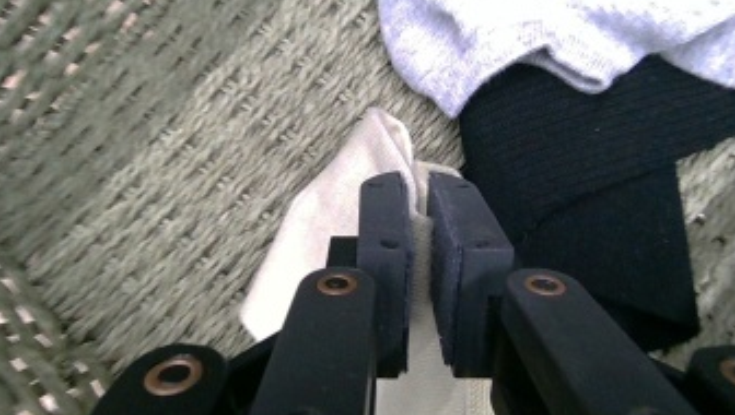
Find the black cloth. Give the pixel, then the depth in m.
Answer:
(600, 171), 0.148 m

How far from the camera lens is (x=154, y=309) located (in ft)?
0.582

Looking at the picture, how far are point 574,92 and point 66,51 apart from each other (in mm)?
178

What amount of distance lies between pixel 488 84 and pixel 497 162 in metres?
0.026

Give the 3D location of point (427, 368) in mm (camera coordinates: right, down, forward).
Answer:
(16, 43, 126)

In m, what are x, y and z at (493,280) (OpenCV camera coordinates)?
(0.023, 0.013, 0.085)

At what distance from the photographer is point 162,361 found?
0.063m

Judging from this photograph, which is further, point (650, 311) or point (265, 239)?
point (265, 239)

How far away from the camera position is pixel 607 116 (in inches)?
5.87

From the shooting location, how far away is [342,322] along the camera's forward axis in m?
0.069

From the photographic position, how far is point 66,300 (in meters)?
0.181

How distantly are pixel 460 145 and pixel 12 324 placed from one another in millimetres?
162

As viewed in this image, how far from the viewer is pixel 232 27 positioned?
187 mm

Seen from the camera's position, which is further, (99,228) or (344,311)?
(99,228)

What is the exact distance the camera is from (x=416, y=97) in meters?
0.174

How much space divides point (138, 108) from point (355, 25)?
0.293ft

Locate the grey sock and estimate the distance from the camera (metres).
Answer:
(622, 18), 0.143 metres

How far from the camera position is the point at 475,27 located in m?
0.149

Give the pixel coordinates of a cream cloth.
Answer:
[322,223]

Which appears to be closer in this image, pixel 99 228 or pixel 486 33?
pixel 486 33
